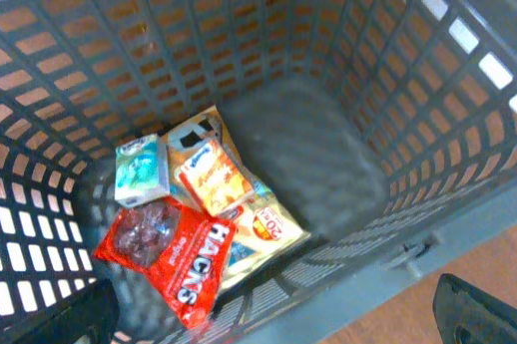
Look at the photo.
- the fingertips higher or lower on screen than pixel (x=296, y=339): Higher
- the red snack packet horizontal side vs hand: Left
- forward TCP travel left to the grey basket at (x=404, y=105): 25.3 centimeters
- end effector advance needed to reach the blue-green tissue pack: 25.7 centimeters
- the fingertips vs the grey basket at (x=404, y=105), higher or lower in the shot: Lower
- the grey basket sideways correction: Right 12.6 centimeters
